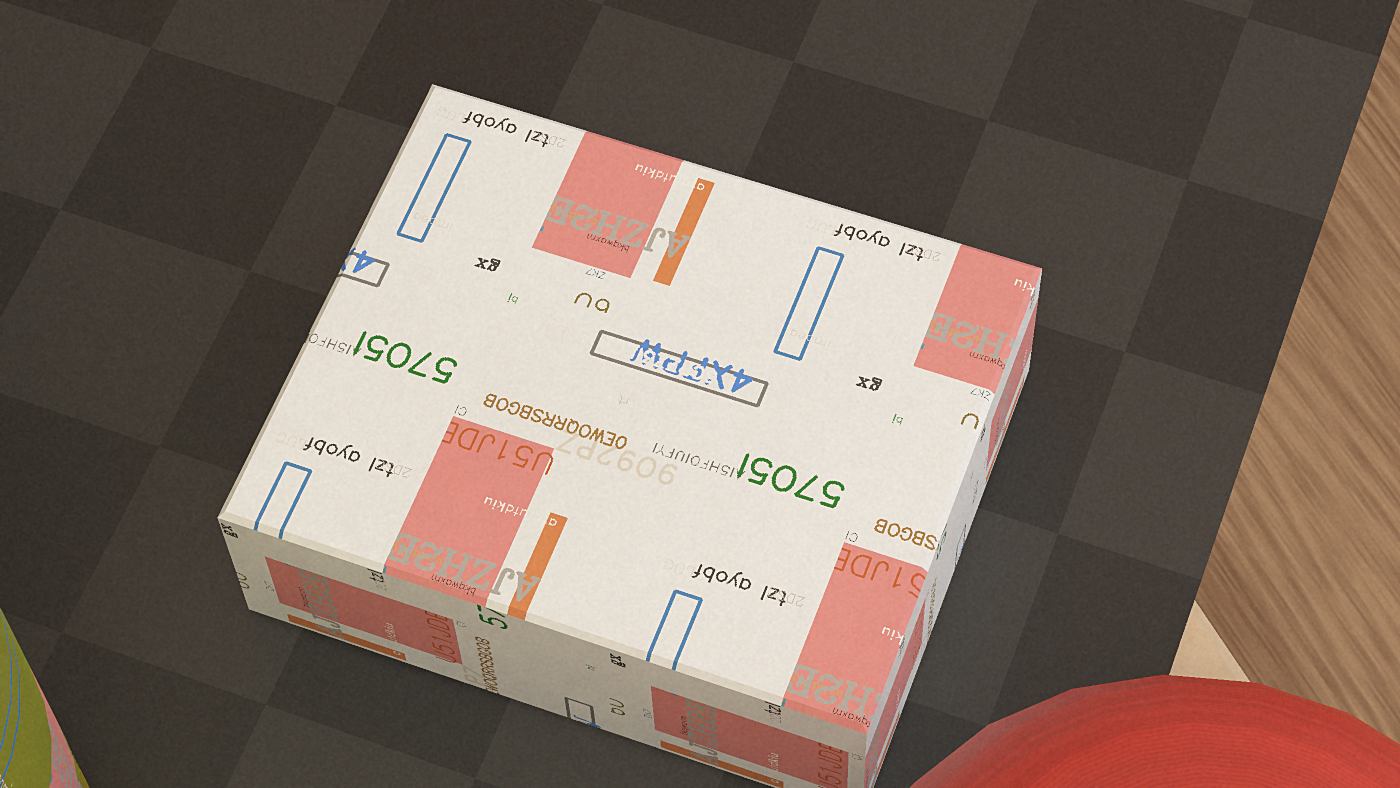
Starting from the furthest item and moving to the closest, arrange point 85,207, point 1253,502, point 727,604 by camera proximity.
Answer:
point 1253,502 → point 85,207 → point 727,604

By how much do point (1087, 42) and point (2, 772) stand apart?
19.4cm

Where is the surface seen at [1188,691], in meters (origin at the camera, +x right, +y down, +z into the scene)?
(0.052, 0.032, 0.345)

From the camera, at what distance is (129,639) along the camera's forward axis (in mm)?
421

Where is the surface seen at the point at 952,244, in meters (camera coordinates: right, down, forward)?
(0.032, -0.019, 0.414)

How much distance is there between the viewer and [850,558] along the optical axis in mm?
393

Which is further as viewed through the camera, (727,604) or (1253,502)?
(1253,502)

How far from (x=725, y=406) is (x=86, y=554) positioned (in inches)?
3.52

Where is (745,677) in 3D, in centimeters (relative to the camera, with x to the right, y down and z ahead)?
(0.5, 3.4, 38.6)

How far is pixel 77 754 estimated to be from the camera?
414 mm

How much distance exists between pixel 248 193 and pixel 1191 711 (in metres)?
0.17

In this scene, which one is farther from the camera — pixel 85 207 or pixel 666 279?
pixel 85 207

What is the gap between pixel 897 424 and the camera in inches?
15.83

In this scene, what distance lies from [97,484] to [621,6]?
0.10m

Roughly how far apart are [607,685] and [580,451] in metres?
0.03

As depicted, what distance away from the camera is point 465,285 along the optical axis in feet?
1.36

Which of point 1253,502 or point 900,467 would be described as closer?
point 900,467

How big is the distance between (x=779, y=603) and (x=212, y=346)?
0.10 meters

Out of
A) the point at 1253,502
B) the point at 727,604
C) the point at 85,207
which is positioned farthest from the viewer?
the point at 1253,502

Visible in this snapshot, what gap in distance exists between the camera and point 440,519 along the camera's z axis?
39.7 centimetres

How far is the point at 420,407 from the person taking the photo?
40.5cm

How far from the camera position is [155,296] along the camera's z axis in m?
0.45

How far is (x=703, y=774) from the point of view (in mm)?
410
